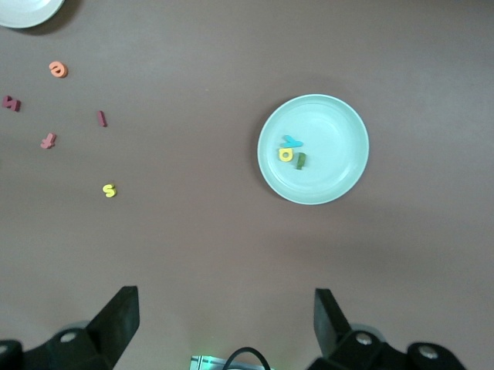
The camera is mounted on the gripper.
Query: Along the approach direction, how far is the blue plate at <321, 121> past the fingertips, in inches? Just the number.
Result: 15.5
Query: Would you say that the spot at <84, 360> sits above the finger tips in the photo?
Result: no
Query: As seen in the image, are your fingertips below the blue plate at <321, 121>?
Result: yes
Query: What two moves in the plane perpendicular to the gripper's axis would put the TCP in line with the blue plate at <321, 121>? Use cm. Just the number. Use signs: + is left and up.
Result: (-14.6, 13.3)
